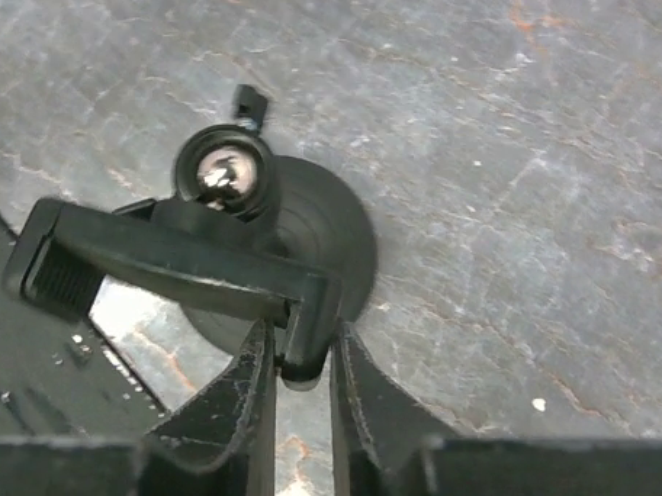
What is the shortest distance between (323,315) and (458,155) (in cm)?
22.1

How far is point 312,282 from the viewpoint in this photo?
0.126m

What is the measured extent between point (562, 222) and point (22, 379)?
31.0 cm

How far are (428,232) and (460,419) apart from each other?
0.337ft

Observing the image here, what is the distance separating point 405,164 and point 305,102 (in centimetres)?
6.7

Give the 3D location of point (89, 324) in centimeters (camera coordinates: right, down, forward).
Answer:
(-13.3, 4.2, 30.8)

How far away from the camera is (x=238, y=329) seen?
0.299 m

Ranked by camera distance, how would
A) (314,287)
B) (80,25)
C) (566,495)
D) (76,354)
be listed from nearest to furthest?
(566,495)
(314,287)
(76,354)
(80,25)

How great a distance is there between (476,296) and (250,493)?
0.856ft

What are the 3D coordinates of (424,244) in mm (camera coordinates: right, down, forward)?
(52, -2, 317)

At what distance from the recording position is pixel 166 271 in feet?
0.412

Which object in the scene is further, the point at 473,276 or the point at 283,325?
the point at 473,276

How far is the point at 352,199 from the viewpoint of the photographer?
1.024 ft

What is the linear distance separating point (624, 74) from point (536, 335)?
0.524ft

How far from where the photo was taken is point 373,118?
325 mm

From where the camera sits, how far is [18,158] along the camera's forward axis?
319mm

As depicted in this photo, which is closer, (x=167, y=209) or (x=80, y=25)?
(x=167, y=209)

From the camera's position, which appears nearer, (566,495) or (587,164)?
(566,495)

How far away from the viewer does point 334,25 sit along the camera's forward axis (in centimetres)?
33.1

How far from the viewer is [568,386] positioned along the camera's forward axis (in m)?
0.309

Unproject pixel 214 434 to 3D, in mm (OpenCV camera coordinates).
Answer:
(-16, 26, 77)

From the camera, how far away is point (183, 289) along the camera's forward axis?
13.1 cm

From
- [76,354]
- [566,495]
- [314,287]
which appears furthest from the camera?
[76,354]
